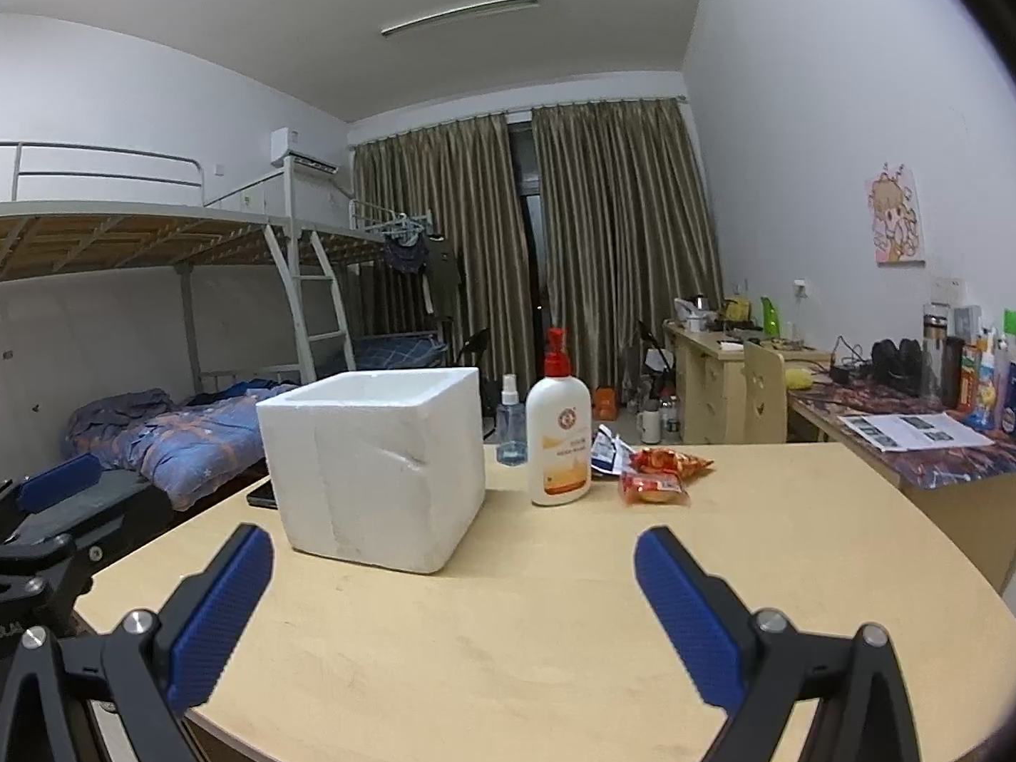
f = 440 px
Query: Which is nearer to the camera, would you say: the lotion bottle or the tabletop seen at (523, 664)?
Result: tabletop
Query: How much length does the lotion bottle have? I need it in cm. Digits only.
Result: 19.3
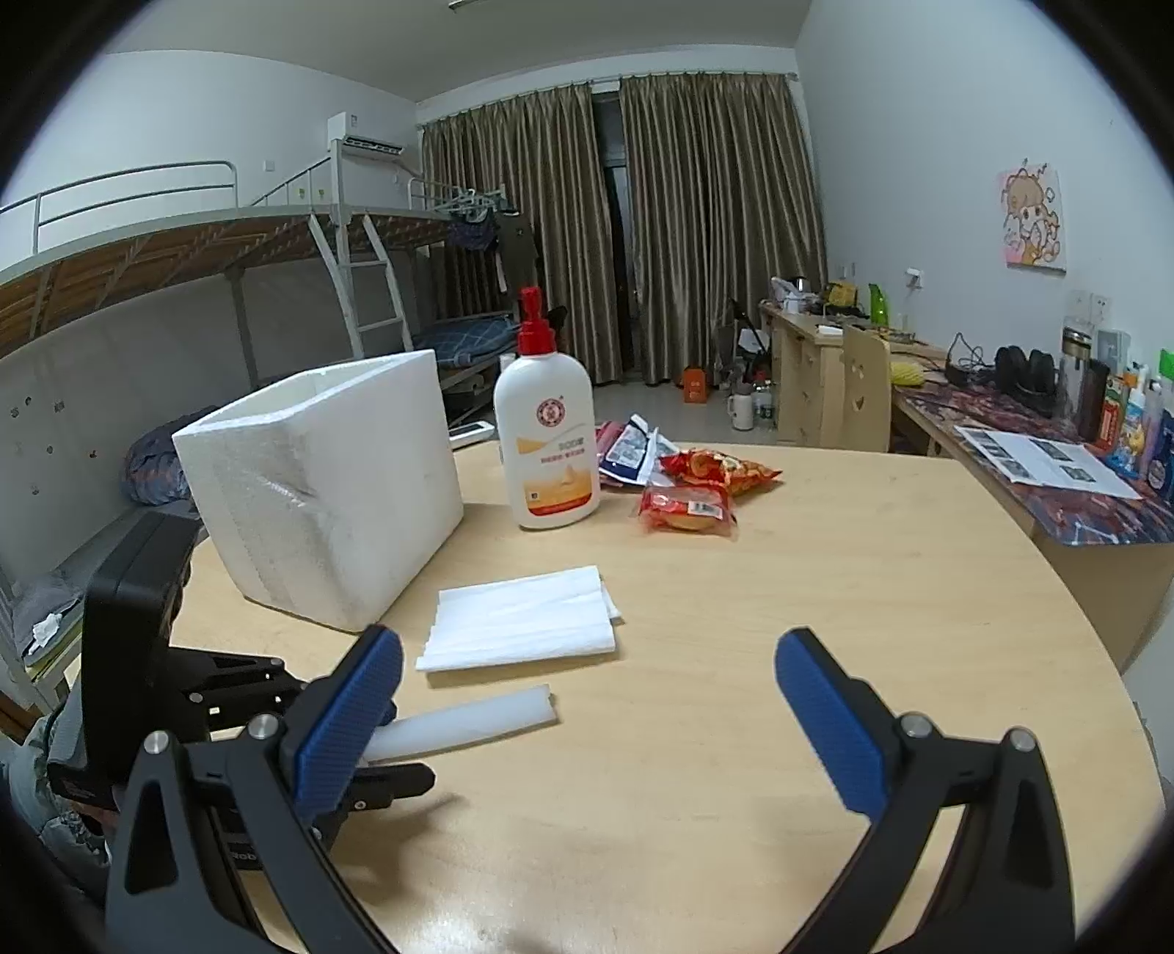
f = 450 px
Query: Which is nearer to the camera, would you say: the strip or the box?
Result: strip
